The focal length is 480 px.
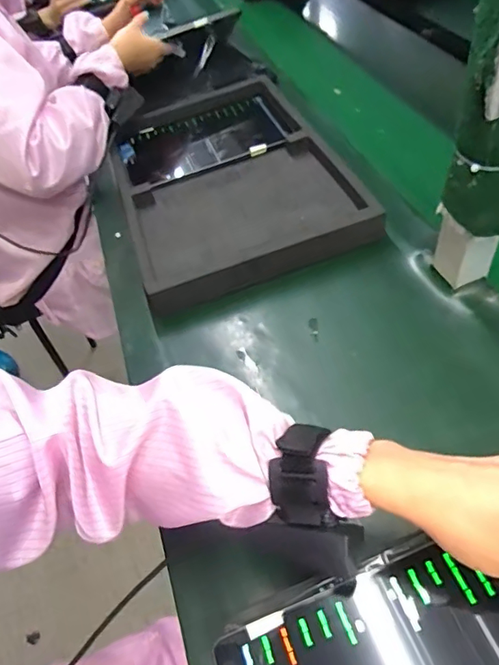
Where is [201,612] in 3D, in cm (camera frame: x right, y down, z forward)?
(-3.7, 21.5, 36.8)

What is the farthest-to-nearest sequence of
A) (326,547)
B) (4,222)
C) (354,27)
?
(354,27) → (4,222) → (326,547)

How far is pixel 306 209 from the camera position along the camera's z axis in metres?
0.622

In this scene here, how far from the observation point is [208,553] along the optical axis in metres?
0.384

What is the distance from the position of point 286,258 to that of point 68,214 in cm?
45.3

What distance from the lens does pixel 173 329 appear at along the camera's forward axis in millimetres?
566

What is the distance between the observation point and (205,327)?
0.562m

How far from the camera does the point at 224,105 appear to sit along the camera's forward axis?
820 mm

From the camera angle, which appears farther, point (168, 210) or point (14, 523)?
point (168, 210)

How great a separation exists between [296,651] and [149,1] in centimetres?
116.7

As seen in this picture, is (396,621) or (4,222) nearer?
(396,621)

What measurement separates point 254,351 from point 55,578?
89.9 centimetres

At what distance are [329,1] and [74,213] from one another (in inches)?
40.27

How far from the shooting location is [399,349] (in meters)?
0.488

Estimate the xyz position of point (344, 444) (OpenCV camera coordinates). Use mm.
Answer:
(58, 68, 293)

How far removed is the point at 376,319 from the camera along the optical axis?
1.666 feet

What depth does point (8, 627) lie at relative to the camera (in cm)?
102.1

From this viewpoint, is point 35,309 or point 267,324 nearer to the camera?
point 267,324

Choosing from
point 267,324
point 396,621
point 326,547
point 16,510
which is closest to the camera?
point 16,510

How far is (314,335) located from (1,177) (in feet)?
1.665

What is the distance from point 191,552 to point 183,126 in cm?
67.8

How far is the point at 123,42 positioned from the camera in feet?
2.469

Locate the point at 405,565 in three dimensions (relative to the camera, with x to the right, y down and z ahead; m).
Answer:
(0.106, 0.158, 0.325)
